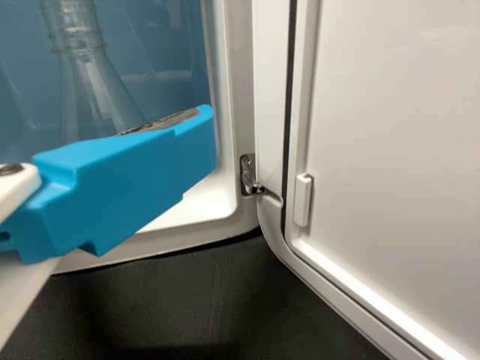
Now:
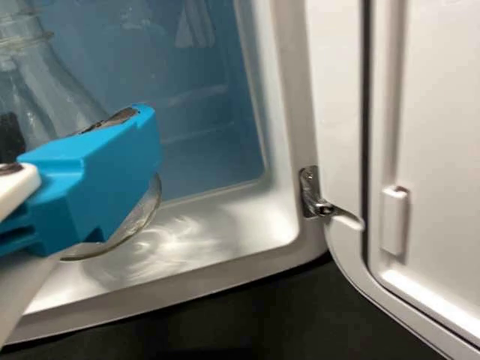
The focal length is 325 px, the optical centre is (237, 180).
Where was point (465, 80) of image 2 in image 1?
[349, 100]
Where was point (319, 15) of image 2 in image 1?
[260, 33]
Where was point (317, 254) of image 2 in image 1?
[250, 228]
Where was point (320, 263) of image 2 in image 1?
[252, 236]
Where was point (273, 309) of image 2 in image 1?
[208, 269]
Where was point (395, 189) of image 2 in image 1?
[305, 176]
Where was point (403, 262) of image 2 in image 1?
[308, 234]
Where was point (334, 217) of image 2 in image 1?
[263, 196]
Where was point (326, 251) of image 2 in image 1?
[258, 226]
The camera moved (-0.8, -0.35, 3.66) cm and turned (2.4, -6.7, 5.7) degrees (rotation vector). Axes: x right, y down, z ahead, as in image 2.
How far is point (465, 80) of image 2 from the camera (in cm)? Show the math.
Match in image 1: (349, 100)
Lens distortion: small
With the camera's turn undone = (349, 100) rotated by (-2.4, 6.7, -5.7) degrees = (384, 98)
Disparity in x = 384 − 465 = -81 px
Pixels from centre = 384 − 237 = 147 px
Depth = (focal length × move right − pixels from centre × move ahead) / disparity = (325 × (-0.8) − 147 × 3.66) / (-81) = (-260 − 538.02) / (-81) = -798.02 / (-81) = 9.9 cm
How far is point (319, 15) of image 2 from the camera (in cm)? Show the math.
Match in image 1: (260, 33)
Lens distortion: small
With the camera's turn undone = (260, 33) rotated by (-2.4, 6.7, -5.7) degrees = (284, 44)
Disparity in x = 284 − 319 = -35 px
Pixels from centre = 284 − 237 = 47 px
Depth = (focal length × move right − pixels from centre × move ahead) / disparity = (325 × (-0.8) − 47 × 3.66) / (-35) = (-260 − 172.02) / (-35) = -432.02 / (-35) = 12.3 cm
